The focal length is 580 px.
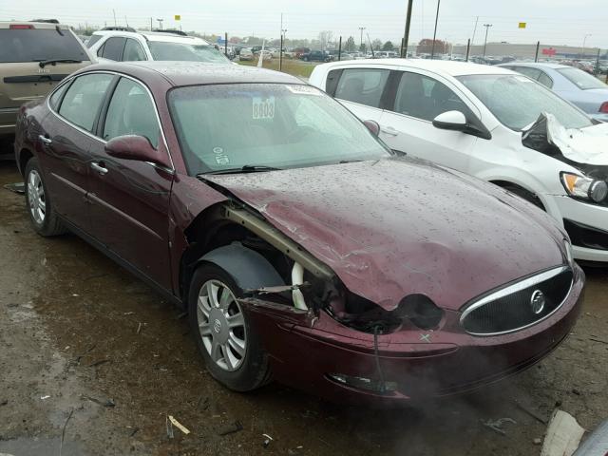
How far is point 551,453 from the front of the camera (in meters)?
2.61

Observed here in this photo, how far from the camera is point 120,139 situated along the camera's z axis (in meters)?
3.29

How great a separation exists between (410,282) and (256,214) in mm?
858

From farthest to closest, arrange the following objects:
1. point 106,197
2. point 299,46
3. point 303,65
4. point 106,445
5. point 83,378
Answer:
1. point 299,46
2. point 303,65
3. point 106,197
4. point 83,378
5. point 106,445

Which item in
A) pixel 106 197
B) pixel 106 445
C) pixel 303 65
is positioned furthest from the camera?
pixel 303 65

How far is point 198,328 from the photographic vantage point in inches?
124

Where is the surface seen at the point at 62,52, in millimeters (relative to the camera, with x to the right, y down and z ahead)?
(-3130, -2269, 7445)

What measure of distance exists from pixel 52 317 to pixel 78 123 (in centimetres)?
148

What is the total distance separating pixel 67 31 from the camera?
777 cm

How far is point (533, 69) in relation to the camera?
10.2 metres

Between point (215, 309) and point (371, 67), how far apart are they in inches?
162

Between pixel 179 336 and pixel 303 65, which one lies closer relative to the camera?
pixel 179 336

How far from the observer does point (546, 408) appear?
9.75 ft

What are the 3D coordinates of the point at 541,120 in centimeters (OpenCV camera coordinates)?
(197, -90, 479)

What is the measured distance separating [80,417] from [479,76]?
15.4 feet

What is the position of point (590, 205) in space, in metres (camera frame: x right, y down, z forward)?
(2.18, -0.17, 4.38)

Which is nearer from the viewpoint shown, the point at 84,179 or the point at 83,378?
the point at 83,378

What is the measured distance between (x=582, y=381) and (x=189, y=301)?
7.33 feet

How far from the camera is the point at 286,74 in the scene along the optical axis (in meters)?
4.43

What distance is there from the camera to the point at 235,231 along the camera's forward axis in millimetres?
3051

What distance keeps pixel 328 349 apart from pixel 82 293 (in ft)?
7.88

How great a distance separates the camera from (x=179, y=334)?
11.8ft

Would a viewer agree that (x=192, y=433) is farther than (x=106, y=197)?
No
